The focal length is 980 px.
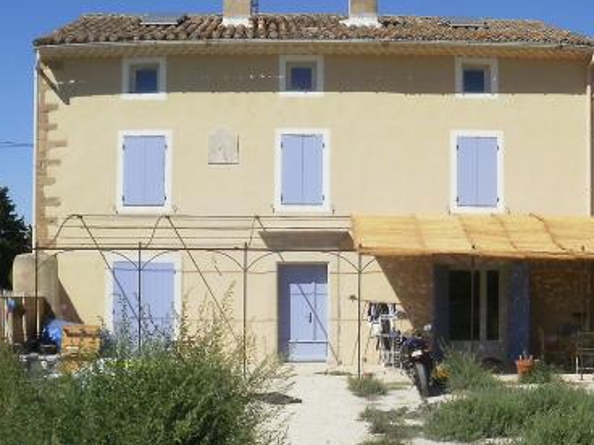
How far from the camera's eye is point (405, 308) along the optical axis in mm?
17480

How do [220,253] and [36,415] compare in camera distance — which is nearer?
[36,415]

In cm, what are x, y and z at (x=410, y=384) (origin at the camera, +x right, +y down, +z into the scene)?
(181, 258, 1542)

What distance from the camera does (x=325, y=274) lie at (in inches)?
696

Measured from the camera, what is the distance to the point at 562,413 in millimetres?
9981

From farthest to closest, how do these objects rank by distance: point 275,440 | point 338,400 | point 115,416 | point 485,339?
point 485,339
point 338,400
point 275,440
point 115,416

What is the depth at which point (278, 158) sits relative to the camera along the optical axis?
58.3ft

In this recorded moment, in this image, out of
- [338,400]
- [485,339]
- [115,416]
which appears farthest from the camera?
[485,339]

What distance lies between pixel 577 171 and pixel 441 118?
2.69m

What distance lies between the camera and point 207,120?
17.9 metres

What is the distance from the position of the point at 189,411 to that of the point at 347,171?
1116cm

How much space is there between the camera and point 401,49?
17.6 meters

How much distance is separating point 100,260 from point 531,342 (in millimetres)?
7936

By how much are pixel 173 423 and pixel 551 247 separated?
33.0 feet

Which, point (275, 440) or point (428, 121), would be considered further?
point (428, 121)

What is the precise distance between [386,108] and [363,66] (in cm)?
88

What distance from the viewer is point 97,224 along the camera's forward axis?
59.5 ft

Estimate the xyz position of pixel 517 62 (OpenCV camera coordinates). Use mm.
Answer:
(4056, -2967, 17749)

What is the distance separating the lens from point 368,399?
1366cm

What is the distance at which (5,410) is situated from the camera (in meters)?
7.19

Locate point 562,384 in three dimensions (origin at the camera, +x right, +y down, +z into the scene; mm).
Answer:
(3542, 2169, 12758)

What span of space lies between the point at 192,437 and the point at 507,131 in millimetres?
12102

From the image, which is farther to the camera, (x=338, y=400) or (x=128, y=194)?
(x=128, y=194)
